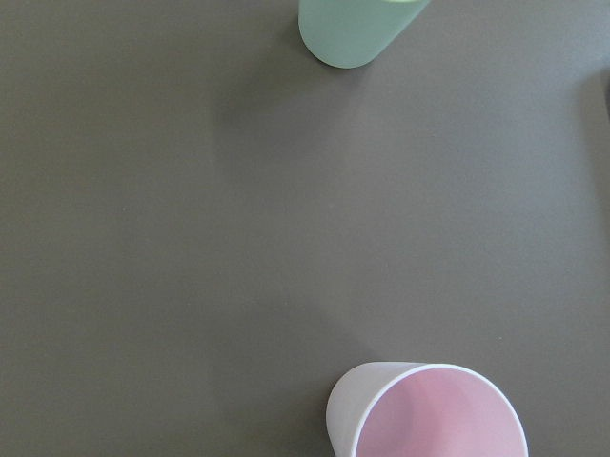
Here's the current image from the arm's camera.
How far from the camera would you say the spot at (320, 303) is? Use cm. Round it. 26 cm.
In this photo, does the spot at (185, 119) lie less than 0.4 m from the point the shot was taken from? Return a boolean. True
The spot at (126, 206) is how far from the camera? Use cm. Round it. 24 cm.
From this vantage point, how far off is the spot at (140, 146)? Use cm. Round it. 25 cm.
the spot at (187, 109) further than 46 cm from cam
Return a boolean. False
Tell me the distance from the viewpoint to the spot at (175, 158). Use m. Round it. 0.25 m.
